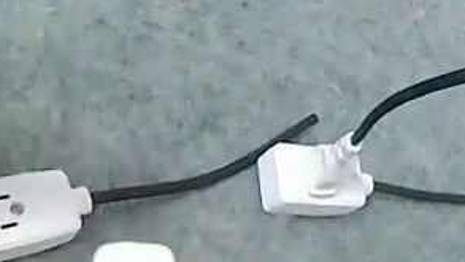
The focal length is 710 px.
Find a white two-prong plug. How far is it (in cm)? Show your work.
Pixel: (318, 181)
Edge pixels: (261, 186), (364, 171)
Size in pixels = √((364 - 261)² + (186 - 171)²) = 104 px
True size ≈ 5.2 cm
Distance = focal length · true size / size in pixels = 710 · 5.2 / 104 = 35.5 cm
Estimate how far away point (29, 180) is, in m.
0.292
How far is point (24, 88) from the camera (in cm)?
32.7
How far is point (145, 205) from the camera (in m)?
0.325
